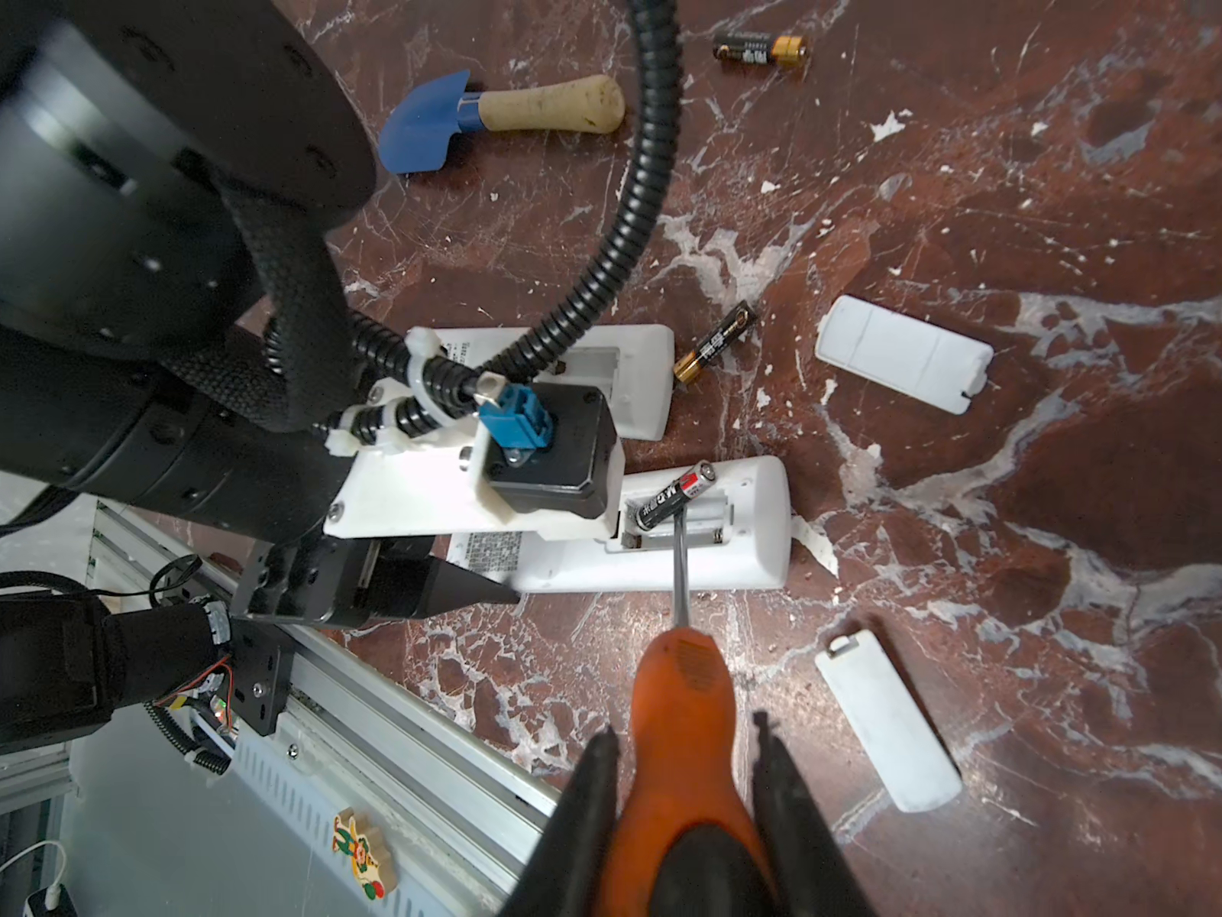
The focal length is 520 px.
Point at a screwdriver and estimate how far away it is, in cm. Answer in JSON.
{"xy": [685, 823], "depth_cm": 6.8}
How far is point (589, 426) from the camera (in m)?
0.144
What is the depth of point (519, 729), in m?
0.280
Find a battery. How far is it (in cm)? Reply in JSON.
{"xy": [700, 475], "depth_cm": 19.8}
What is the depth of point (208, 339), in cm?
12.4
